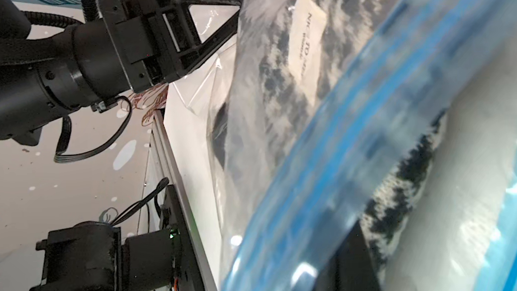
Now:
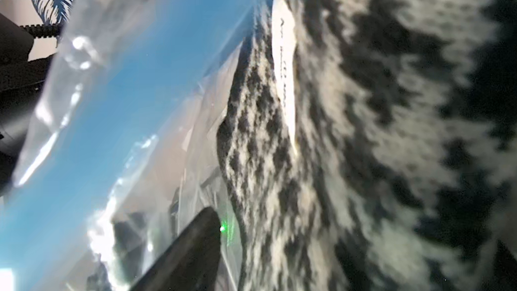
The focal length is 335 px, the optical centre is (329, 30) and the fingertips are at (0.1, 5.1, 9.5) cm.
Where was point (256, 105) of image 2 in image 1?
[264, 86]
